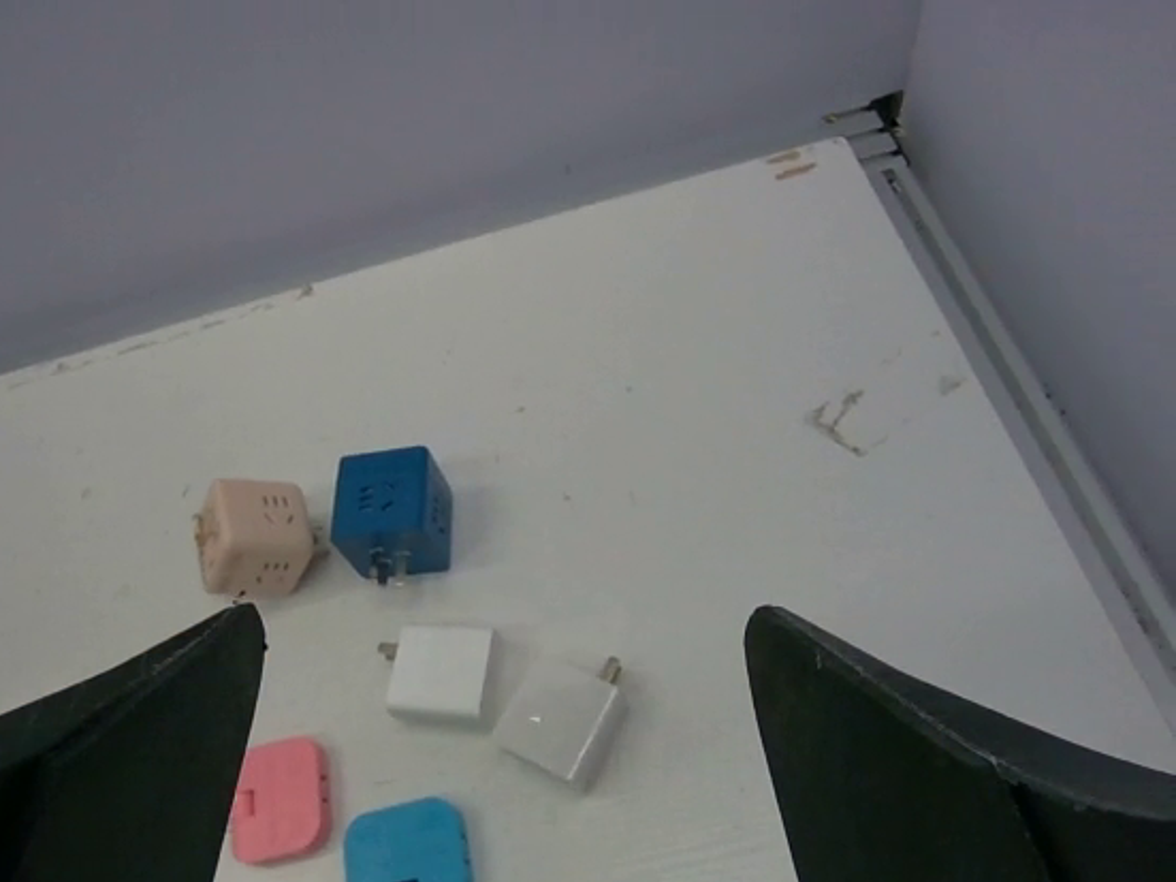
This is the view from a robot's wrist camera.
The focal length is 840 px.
Input: For someone opposite the camera, to bring the pink plug seen at (282, 806) closer to the white plug seen at (562, 720), should I say move it to your left or right?
a: left
b: right
Output: a: left
Input: To put the white plug seen at (562, 720) on the opposite side of the pink plug seen at (282, 806) in the camera's view, should it be moved right or left?
a: right
b: left
Output: b: left
Input: With the camera turning rightward, would whatever is at the centre of the current view leave the shot later or earlier than the light blue socket block seen at (404, 853)?
a: earlier
b: later
Output: b: later
